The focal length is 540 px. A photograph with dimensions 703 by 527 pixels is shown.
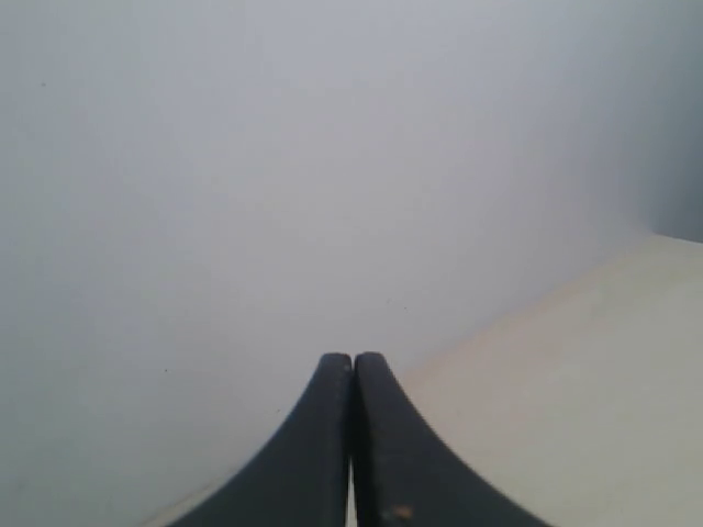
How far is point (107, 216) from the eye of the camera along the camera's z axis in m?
0.53

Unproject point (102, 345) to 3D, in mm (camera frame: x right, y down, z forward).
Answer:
(-262, 110, 577)

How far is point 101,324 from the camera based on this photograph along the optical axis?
0.57 meters

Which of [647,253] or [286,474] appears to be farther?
[647,253]

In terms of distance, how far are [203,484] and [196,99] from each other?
455mm

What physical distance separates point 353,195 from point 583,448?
317mm

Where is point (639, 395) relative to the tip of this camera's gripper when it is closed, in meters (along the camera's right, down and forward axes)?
(0.244, 0.098, 0.340)

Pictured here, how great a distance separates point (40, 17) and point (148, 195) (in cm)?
17.5

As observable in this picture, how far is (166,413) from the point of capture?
24.42 inches

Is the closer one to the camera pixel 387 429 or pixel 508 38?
pixel 387 429

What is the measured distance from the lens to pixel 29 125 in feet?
1.61

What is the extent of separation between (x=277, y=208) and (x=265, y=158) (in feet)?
0.18

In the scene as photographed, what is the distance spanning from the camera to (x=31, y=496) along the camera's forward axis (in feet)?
2.02

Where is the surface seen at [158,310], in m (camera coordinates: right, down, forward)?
(-0.203, 0.073, 0.578)

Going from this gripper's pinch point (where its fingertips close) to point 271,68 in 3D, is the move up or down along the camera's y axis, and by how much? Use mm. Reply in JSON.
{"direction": "up", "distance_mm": 197}

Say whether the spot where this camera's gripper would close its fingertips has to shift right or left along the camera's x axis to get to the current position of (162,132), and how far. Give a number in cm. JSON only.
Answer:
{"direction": "left", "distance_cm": 17.8}

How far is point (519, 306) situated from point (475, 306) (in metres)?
0.06

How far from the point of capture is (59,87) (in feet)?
1.59

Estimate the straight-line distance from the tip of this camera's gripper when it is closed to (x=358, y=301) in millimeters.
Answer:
509

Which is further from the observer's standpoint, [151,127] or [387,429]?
[151,127]

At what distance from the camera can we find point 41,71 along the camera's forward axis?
0.48 metres

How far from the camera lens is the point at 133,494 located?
644 mm

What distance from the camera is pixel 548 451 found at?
455mm

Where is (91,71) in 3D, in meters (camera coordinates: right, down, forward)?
(-0.230, -0.151, 0.487)
